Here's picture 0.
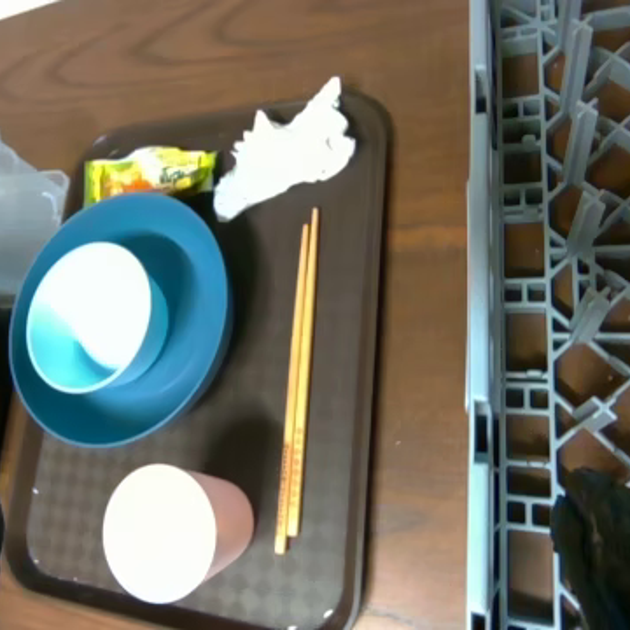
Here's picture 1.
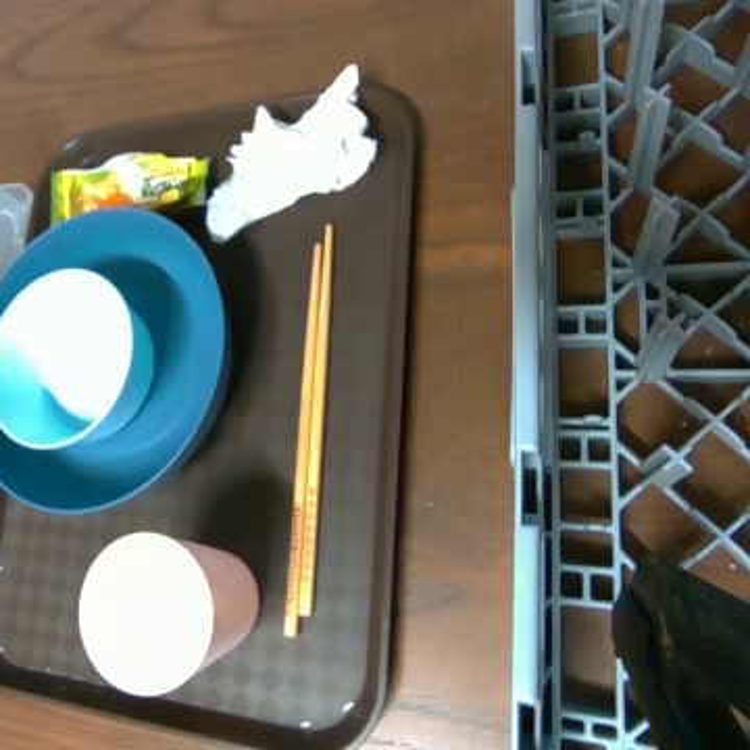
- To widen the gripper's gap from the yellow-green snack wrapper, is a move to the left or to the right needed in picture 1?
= right
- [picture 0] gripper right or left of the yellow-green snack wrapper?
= right
